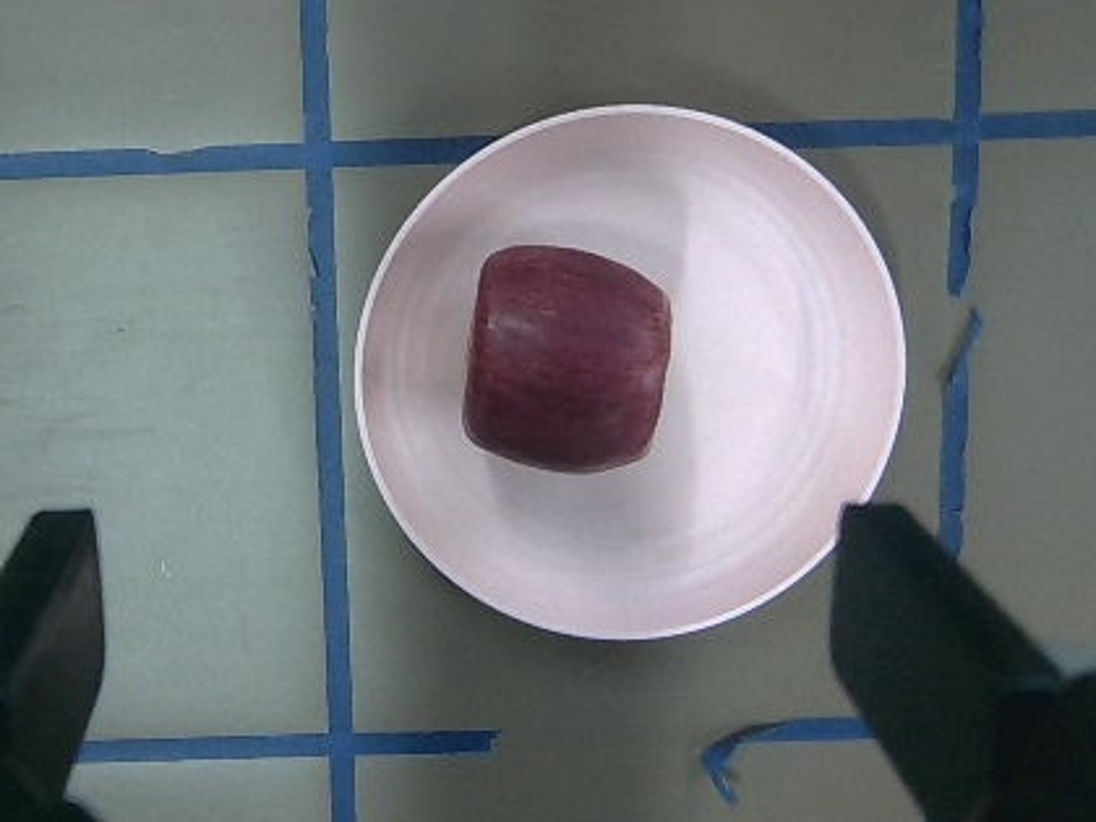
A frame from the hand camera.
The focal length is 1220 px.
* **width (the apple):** 63mm.
